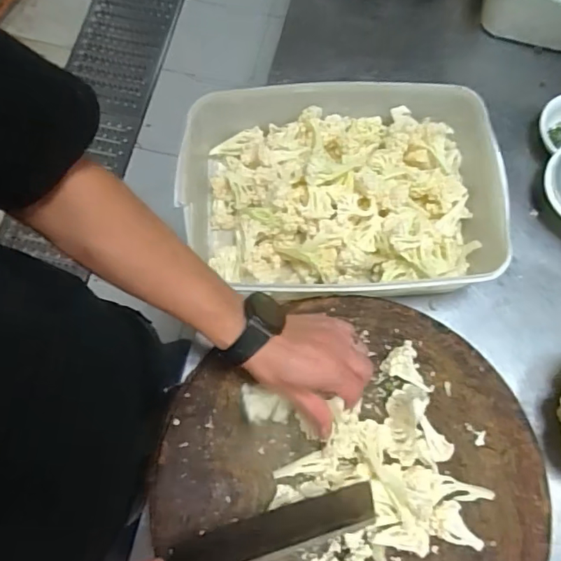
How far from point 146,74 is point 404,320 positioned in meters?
1.42

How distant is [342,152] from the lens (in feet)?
2.29

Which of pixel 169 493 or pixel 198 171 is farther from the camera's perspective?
pixel 198 171

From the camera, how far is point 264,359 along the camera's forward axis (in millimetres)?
488

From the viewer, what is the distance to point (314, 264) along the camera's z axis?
26.17 inches

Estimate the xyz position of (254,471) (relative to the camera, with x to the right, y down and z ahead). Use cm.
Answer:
(-2.7, 20.5, 55.2)

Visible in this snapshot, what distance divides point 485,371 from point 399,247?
17.6cm

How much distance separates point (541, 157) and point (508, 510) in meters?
0.52

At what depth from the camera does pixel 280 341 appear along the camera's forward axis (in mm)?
486

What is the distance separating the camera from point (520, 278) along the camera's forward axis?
2.372ft

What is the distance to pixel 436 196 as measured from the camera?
68.7 cm

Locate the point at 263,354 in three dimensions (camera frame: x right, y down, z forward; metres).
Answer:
(-0.016, 0.070, 0.487)

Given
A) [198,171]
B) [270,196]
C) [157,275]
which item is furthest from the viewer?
[198,171]

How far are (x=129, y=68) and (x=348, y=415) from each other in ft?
5.01

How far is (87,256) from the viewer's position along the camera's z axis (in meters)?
0.43

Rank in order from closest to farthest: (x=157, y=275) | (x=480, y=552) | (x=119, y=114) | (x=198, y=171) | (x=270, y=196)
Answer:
(x=157, y=275), (x=480, y=552), (x=270, y=196), (x=198, y=171), (x=119, y=114)

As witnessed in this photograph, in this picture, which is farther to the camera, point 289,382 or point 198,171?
point 198,171

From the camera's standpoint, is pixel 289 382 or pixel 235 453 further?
pixel 235 453

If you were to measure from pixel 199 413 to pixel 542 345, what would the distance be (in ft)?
1.54

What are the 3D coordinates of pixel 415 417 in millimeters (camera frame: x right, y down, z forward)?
(141, 143, 537)

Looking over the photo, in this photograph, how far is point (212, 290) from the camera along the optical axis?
0.47 m

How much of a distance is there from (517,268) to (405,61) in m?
0.38

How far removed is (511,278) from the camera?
722mm
